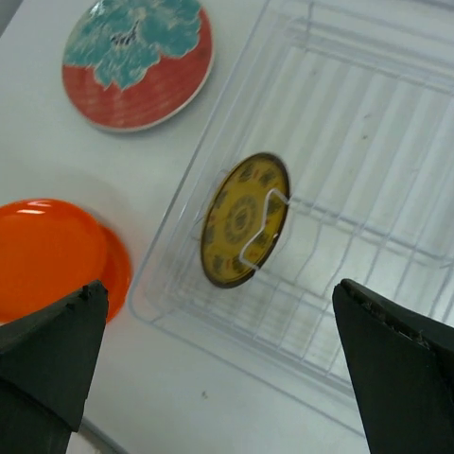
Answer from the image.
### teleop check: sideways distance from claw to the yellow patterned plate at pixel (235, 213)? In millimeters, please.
16 to the right

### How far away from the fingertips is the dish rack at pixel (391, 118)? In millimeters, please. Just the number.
403

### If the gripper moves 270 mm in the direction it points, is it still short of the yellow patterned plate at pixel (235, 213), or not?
No.

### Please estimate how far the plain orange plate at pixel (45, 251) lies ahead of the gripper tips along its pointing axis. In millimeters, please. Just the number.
181

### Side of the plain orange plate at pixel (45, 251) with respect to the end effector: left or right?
left

